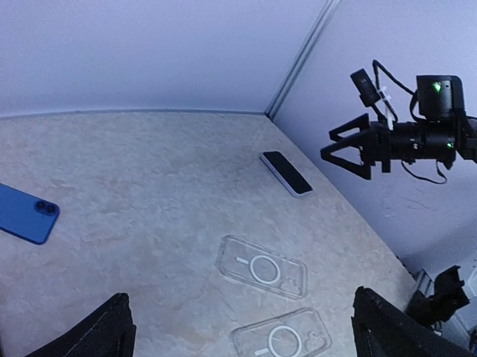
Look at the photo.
In this wrist-cam shot, is the phone located at x=28, y=217 right of the fingers?
=> No
Approach-axis distance from fingertips to the phone located at x=28, y=217, please.
=> 6.7 in
